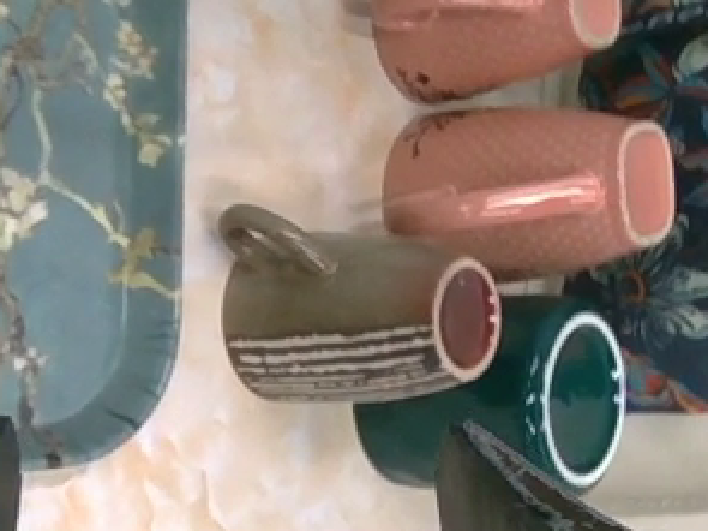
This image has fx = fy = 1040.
Operator: If things can only be pushed leftward in the camera's view, which of the brown striped mug located at (x=354, y=323) or the green mug located at (x=548, y=395) should be pushed to widen the gap between them?
Robot: The brown striped mug
Operator: Which side of the green mug located at (x=548, y=395), right or left from the camera's view, can a gripper come in from sideways with no risk of bumping the brown striped mug located at (x=354, y=323)?
Robot: Right
